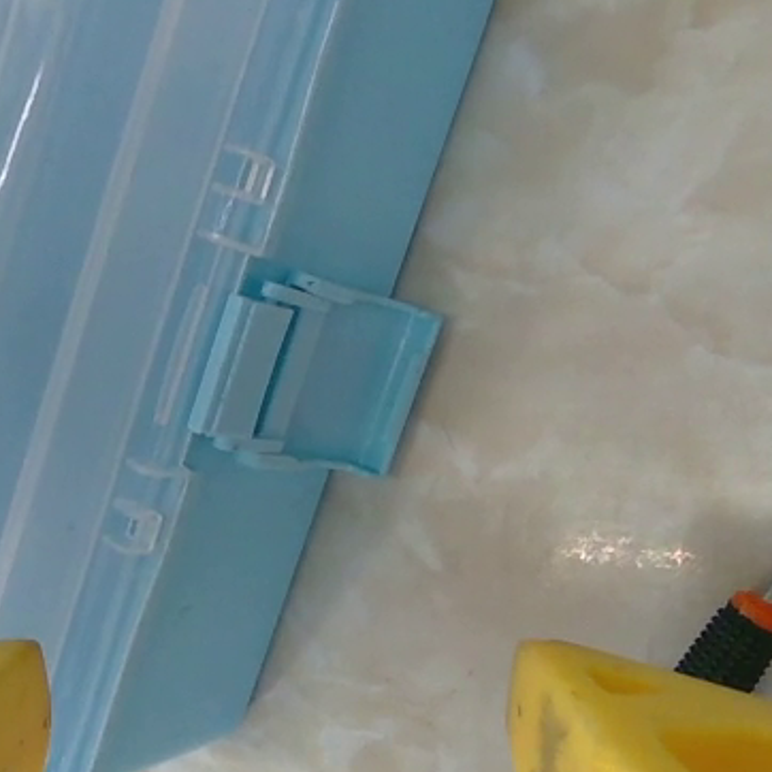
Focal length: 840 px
Moving the black-handled screwdriver at pixel 753,606 only sideways to close the gap with the blue latch at pixel 306,378, does it go left or right?
Left

If the arm carries something sideways from the blue latch at pixel 306,378 to the black-handled screwdriver at pixel 753,606, which direction does it move across the picture, right or left?
Right

